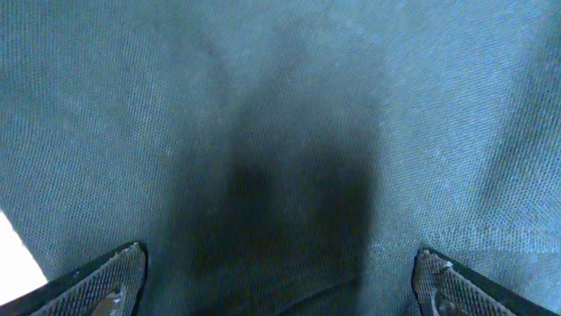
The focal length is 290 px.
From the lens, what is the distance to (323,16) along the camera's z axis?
0.093 metres

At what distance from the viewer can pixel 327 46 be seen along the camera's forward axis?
3.68 inches

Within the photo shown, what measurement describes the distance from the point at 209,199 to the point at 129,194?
0.027 metres

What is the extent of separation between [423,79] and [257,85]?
0.181 feet

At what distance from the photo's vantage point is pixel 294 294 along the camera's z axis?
0.315 feet

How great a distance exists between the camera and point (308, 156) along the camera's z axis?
9.6 centimetres

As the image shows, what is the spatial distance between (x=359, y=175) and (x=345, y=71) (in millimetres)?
35

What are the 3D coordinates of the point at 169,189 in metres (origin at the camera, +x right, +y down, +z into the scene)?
(-0.038, 0.010, 0.097)

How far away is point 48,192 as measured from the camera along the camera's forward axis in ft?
0.315

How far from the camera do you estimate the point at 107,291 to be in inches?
3.04

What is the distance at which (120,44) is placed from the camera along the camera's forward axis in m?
0.095

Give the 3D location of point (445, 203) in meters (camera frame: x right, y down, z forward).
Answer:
(0.055, 0.015, 0.095)

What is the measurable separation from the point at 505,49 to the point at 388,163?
2.09 inches

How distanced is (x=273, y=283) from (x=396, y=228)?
46mm

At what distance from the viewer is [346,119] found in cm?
9.5

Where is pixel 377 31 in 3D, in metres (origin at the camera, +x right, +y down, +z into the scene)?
(0.031, -0.042, 0.093)

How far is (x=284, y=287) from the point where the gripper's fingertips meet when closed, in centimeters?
1.0

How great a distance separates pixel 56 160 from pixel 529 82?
16.0 centimetres

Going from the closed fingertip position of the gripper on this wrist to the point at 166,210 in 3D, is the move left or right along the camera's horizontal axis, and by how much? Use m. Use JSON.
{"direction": "left", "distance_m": 0.038}

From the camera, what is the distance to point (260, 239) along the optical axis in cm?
9.8

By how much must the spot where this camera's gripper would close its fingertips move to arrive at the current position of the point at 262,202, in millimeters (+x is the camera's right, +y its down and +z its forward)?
(-6, -19, 2)
